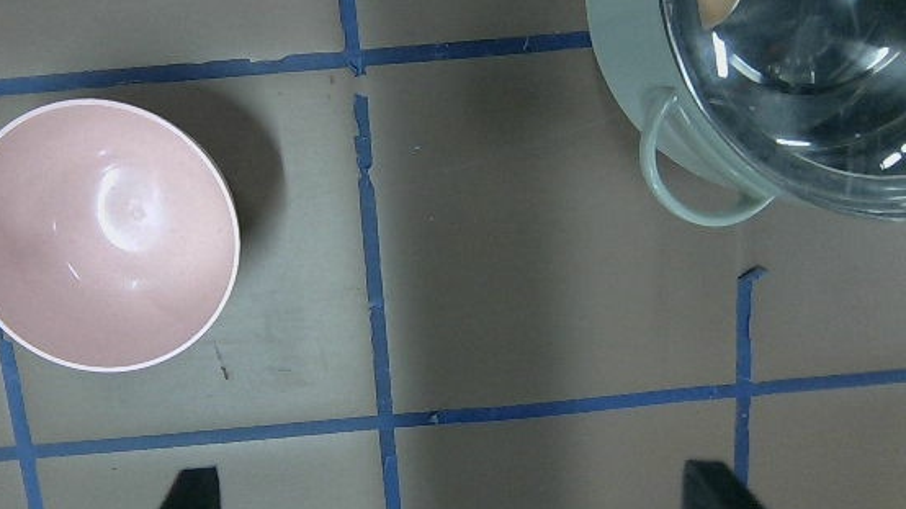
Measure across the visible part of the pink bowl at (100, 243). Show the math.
Actual size ≈ 14.7 cm
Edge pixels: (98, 100), (98, 370)
Size in pixels = 370 - 100 = 270 px
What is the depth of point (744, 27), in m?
0.415
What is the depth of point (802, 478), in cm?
52.1
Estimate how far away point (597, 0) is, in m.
0.405
